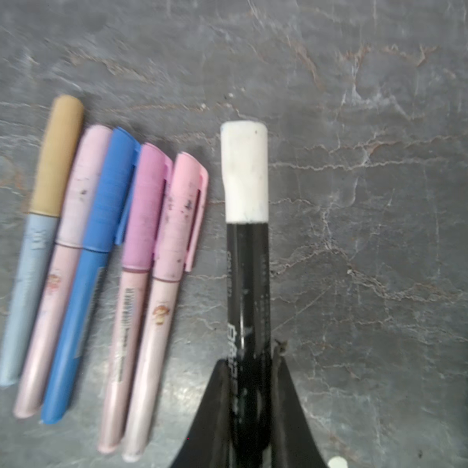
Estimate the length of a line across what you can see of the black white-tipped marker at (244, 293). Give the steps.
Real size ≈ 1.3 cm
Edge pixels: (228, 294), (269, 293)
Apparent size = √((269 − 228)² + (294 − 293)²) = 41 px
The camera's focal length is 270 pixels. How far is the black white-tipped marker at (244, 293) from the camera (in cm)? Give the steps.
Distance = focal length × real size / apparent size = 270 × 1.3 / 41 = 8.6 cm
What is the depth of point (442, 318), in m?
0.13
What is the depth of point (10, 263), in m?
0.14
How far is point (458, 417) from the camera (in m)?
0.12
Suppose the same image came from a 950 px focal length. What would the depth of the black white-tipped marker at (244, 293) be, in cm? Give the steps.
Distance = focal length × real size / apparent size = 950 × 1.3 / 41 = 30.1 cm
